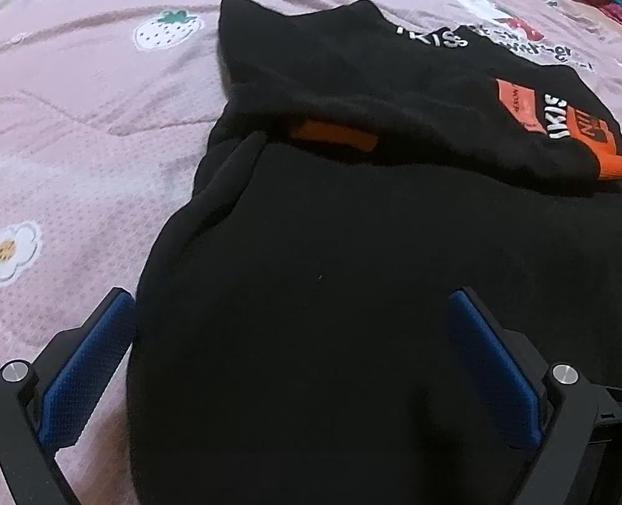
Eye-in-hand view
camera-to-black garment at 413,321 distance - 15 cm
more distant: the pink bedspread at 10,141 or the orange sleeve cuff at 615,166 - the orange sleeve cuff
the spot at 358,412 depth value - 13 cm
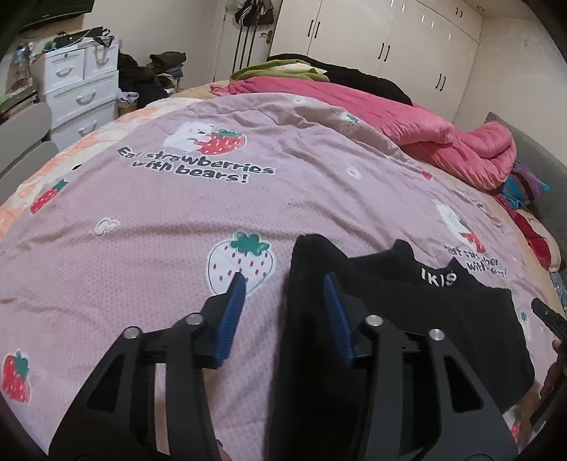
camera-to-big bed at 142,198 distance - 22 cm
more distant: the spot at 147,76 or the spot at 294,277 - the spot at 147,76
the spot at 177,76 depth value - 145 cm
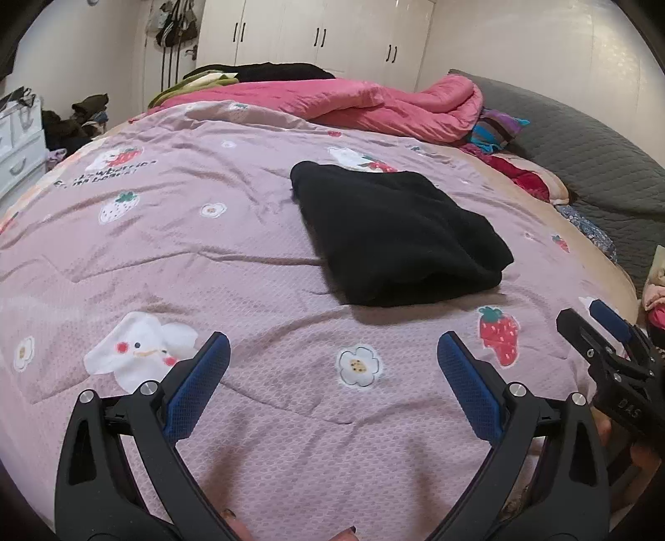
camera-to-spot at 476,274 distance - 22 cm
more distant: the quilt at 258,266 or the spot at 182,181 - the spot at 182,181
the spot at 542,347 depth value - 19 cm
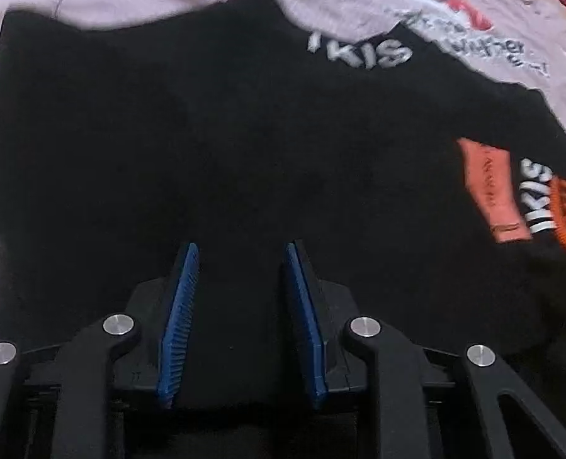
camera-to-black sweater at 238,125 distance - 16 cm
more distant: the spot at 444,212 or the spot at 438,85 - the spot at 438,85
the spot at 180,188 depth value - 13 cm
